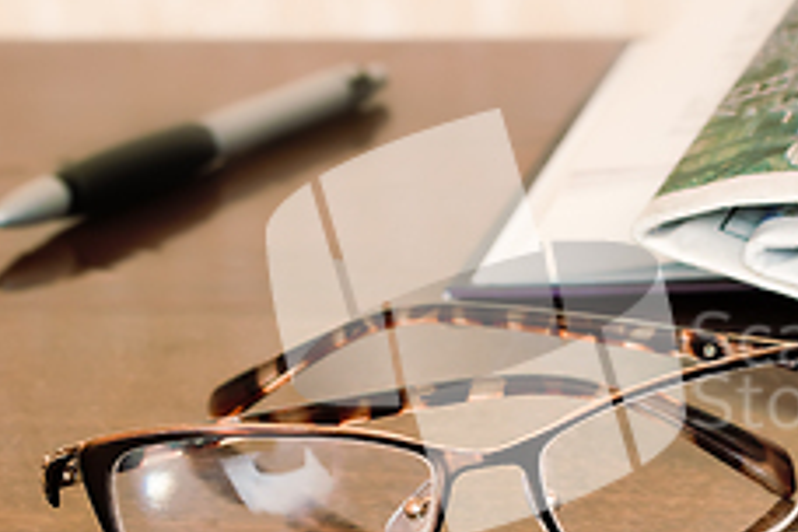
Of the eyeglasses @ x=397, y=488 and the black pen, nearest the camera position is the eyeglasses.
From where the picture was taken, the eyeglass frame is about 39.1cm away.
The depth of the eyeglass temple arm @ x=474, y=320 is 40.9cm.
